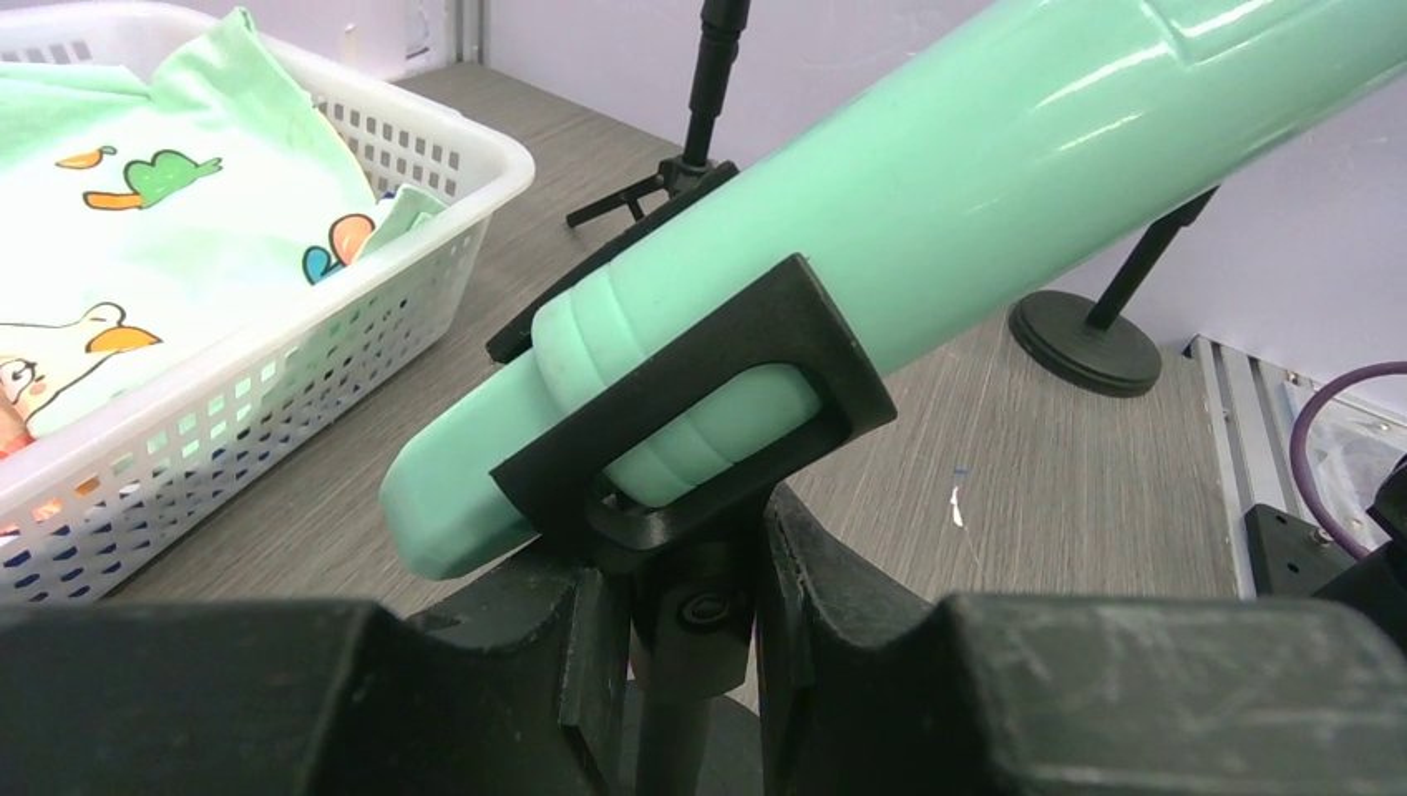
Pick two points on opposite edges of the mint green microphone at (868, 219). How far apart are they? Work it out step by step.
Actual size: about 2.8 cm
Opposite edges: (814, 126), (941, 343)
Apparent size = sqrt((941 - 814)^2 + (343 - 126)^2) = 251 px
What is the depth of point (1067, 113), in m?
0.071
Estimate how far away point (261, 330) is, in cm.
22.2
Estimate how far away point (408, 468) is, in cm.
9.4
